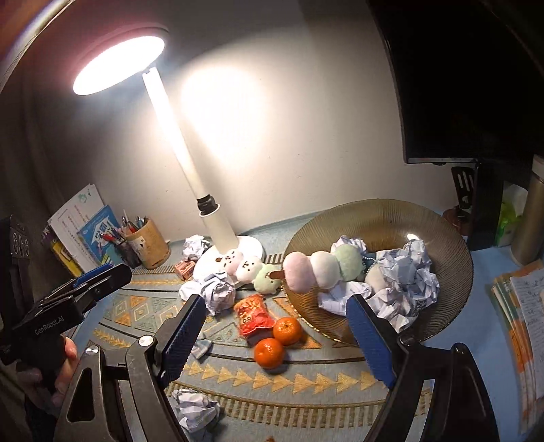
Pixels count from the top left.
Is the spot at (362, 168) in excess of 740 mm from the lens?
no
Is the spot at (207, 194) in excess of 200 mm from the lens?
yes
Is the spot at (383, 235) in excess of 200 mm from the lens?
yes
Is the spot at (423, 294) in excess of 100 mm from the lens?
yes
Is the spot at (272, 301) in excess of 600 mm from the lens?
no
Is the spot at (339, 184) in excess of 300 mm from the lens?
yes
